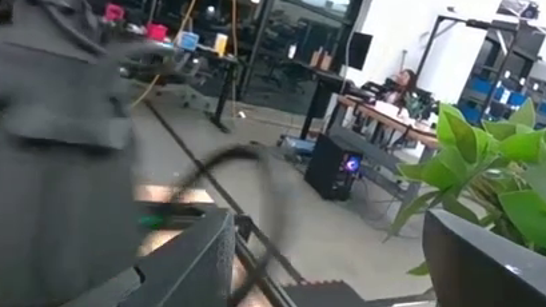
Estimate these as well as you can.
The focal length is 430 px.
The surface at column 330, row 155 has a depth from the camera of 4.0 m.
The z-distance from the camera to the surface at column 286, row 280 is 2.5 m.
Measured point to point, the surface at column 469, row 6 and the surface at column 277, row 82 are 2.5 m apart.
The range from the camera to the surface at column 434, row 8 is 5.2 m.
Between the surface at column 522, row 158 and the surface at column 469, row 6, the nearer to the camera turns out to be the surface at column 522, row 158.
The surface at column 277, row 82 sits 5.6 m from the camera.
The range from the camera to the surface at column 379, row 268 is 3.0 m.
